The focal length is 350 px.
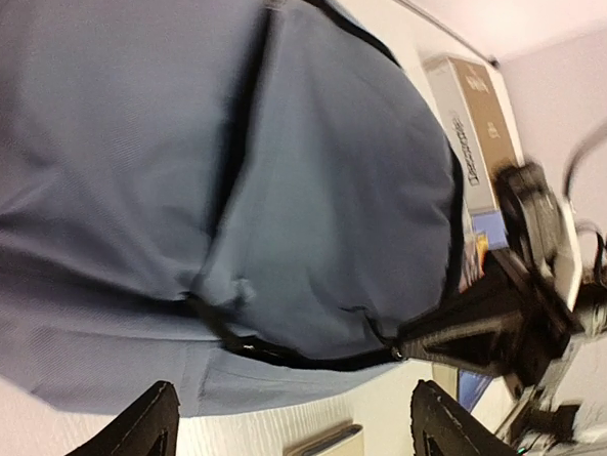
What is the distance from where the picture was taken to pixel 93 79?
0.493 feet

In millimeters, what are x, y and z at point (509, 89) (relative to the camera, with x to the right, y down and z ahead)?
(504, -335, 704)

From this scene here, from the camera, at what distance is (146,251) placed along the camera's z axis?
0.17 meters

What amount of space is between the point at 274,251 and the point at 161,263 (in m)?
0.08

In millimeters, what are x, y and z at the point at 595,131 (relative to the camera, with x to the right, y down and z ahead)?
(633, -204, 551)

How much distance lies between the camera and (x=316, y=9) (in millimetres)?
251

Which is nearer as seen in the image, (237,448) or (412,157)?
(237,448)

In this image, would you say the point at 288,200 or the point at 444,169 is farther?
the point at 444,169

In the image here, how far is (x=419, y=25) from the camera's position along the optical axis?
0.45m

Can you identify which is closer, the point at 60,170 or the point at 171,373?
the point at 60,170

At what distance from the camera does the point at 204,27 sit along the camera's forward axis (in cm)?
18.8

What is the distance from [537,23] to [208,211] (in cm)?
75.8

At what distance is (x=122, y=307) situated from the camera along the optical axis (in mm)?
162

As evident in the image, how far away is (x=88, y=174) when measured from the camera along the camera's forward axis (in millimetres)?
150

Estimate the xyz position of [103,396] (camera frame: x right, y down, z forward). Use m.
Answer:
(-0.108, 0.092, 0.153)

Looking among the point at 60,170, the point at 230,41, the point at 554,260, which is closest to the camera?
the point at 60,170

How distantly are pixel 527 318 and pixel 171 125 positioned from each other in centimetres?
23.5

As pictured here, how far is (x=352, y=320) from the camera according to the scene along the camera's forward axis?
10.12 inches

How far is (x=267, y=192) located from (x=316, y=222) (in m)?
0.05

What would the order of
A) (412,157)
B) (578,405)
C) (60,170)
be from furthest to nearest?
(578,405)
(412,157)
(60,170)

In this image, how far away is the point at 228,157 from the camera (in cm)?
20.6

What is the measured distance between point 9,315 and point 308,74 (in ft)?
0.82

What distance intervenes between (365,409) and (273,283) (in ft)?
0.55
